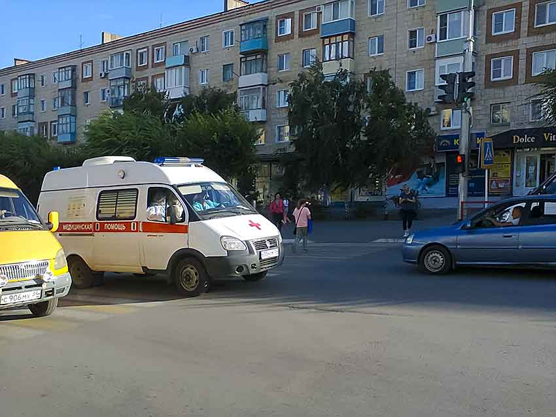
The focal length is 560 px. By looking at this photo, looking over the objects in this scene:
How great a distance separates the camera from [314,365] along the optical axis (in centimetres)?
546

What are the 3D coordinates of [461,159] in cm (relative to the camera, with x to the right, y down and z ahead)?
(574, -153, 1753)

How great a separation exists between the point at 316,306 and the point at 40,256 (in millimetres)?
3891

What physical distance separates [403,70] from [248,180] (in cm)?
1316

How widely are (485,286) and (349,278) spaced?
8.51 feet

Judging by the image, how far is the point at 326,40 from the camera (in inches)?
1630

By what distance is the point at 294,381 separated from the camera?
499 centimetres

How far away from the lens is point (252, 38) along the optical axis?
4484 centimetres

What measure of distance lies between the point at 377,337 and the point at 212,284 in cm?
472

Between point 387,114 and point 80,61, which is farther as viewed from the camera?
point 80,61

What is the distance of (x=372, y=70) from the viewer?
32875mm

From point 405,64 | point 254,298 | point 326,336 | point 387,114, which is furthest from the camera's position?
point 405,64

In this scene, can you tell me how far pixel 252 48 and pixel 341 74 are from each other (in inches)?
508

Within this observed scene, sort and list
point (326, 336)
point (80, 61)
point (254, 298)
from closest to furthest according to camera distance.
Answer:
point (326, 336)
point (254, 298)
point (80, 61)

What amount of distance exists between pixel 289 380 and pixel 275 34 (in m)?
42.2

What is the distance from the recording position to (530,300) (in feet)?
27.4

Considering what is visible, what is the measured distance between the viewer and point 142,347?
6.28 metres

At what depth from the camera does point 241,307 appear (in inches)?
329

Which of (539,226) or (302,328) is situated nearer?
(302,328)

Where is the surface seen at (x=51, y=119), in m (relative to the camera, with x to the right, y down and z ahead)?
(-24.94, -9.75, 61.62)

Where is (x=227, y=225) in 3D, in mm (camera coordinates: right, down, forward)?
(-821, 274, 9188)

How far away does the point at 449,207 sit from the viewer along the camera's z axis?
111 feet

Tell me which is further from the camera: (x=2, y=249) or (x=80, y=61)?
(x=80, y=61)
